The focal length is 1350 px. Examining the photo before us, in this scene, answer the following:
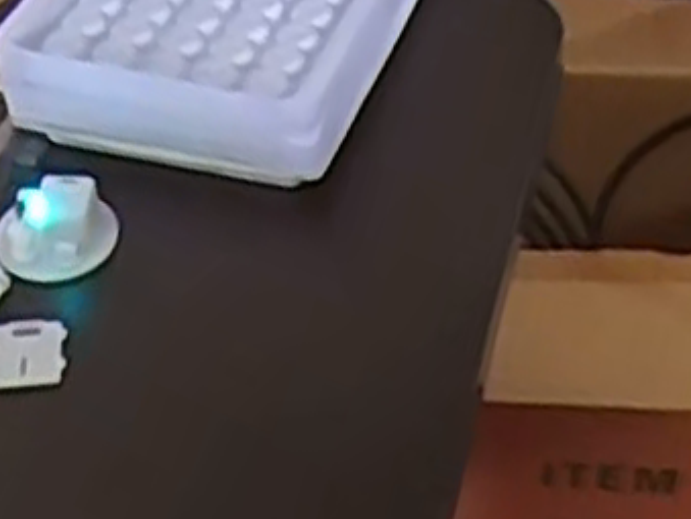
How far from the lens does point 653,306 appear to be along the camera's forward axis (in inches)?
22.27

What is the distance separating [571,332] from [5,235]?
0.854ft

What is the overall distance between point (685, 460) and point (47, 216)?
0.295m

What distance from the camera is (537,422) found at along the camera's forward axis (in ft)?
1.754

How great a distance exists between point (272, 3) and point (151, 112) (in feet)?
0.168

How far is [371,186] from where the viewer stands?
38.7 centimetres

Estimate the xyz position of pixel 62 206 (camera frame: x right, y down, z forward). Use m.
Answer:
(-0.076, -0.014, 0.366)

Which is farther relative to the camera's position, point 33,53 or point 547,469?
point 547,469

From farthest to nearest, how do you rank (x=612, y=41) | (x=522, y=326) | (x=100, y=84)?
(x=612, y=41) > (x=522, y=326) > (x=100, y=84)

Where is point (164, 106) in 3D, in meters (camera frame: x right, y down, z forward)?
(-0.049, -0.042, 0.371)

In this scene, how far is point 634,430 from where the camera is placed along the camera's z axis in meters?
0.532

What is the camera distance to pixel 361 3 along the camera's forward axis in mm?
393

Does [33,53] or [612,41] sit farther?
[612,41]

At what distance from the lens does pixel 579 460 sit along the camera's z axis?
55.4cm

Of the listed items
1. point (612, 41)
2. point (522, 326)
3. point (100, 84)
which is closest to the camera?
point (100, 84)

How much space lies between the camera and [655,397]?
0.517 meters

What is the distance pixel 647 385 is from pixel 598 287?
0.232 feet

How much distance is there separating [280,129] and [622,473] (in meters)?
0.264

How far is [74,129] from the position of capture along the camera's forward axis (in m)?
0.391

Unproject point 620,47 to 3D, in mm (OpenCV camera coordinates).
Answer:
(151, -116, 737)

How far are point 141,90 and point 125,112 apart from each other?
1.2 cm

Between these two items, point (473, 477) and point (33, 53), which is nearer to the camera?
point (33, 53)

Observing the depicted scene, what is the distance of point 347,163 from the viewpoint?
0.380 meters
